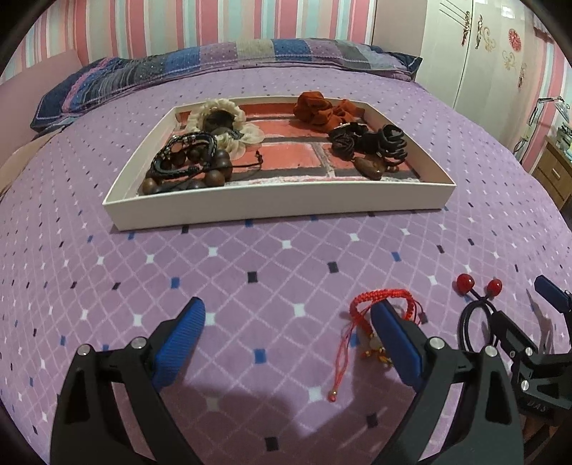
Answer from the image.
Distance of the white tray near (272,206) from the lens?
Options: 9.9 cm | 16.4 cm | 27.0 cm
16.4 cm
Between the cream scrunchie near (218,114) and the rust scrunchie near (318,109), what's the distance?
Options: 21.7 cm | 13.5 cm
13.5 cm
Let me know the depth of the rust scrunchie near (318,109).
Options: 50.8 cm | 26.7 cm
26.7 cm
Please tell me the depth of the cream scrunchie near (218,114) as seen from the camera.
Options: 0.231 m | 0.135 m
0.231 m
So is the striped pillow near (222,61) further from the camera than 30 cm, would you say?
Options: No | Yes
Yes
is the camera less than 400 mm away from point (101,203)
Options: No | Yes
Yes
